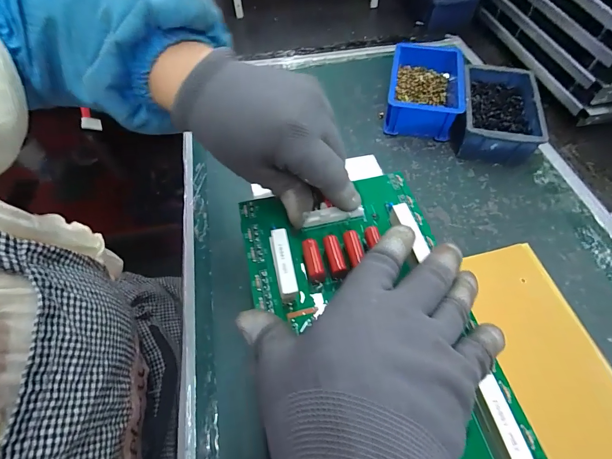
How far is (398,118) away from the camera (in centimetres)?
45.0

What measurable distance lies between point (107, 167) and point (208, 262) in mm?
1023

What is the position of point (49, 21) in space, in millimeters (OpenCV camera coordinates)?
(-168, -136, 214)

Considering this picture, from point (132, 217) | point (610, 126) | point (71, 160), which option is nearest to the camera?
point (610, 126)

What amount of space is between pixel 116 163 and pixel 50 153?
202 mm

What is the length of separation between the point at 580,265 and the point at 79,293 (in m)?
0.477

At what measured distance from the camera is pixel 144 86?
20.6 cm

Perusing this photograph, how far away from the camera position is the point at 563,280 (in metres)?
0.354

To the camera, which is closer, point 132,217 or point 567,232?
point 567,232

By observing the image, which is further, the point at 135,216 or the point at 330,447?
the point at 135,216

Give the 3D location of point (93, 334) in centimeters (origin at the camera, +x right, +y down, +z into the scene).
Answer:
(-14.1, 6.9, 21.7)

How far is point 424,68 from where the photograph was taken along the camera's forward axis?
0.509 metres

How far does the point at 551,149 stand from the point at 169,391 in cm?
57.2

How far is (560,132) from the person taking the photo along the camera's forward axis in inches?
18.38

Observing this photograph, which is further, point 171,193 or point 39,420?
point 171,193

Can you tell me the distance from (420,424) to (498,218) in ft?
1.125

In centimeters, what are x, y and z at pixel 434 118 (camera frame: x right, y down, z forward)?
(17.1, -14.9, 43.7)

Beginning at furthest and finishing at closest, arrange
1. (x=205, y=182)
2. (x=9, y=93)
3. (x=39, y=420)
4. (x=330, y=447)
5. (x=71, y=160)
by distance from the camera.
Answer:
(x=71, y=160) > (x=205, y=182) > (x=9, y=93) > (x=39, y=420) > (x=330, y=447)

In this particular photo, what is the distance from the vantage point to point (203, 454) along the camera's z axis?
10.78 inches

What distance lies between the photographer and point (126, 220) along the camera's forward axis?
1.010 meters

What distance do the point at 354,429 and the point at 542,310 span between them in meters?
0.309

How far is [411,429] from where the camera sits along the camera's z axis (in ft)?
0.398

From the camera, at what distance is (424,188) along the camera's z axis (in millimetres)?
423
